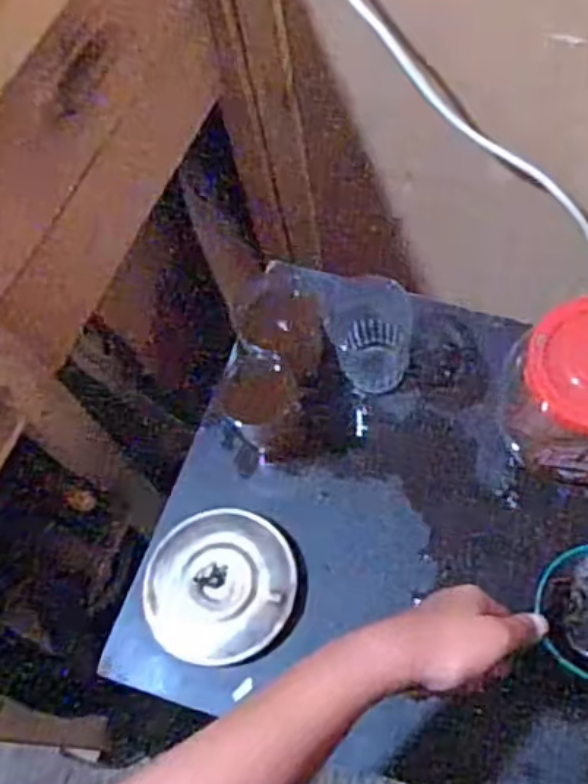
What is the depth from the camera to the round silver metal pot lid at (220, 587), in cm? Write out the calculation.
Edge pixels: (220, 508), (220, 667)
Physical span parallel to the image plane ≈ 12.7 cm
Apparent span = 667 − 508 = 159 px
Focal length ≈ 820 px
Depth = focal length × physical span ÷ apparent span = 820 × 12.7 ÷ 159 = 65.5 cm
